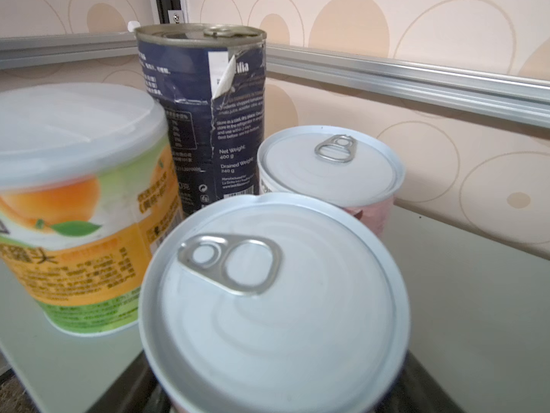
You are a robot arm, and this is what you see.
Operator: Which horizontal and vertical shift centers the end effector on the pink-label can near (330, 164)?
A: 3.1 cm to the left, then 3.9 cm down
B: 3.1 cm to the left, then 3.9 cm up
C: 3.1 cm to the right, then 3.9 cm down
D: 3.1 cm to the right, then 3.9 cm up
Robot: D
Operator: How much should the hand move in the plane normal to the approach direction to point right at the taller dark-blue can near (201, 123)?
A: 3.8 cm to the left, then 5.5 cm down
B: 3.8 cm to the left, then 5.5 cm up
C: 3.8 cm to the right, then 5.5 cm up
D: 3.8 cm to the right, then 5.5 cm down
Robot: B
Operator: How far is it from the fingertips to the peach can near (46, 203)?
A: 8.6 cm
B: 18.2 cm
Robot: A
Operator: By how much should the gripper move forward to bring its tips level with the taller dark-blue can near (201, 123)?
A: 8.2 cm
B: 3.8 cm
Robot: A
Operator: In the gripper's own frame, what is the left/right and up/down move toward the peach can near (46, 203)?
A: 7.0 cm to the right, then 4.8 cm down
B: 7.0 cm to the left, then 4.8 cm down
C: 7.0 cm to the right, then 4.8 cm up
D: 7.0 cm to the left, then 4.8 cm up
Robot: D
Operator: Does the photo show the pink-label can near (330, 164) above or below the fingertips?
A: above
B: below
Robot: A
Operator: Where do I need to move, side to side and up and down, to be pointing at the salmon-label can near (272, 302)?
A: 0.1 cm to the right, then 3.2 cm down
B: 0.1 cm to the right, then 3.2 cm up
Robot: B
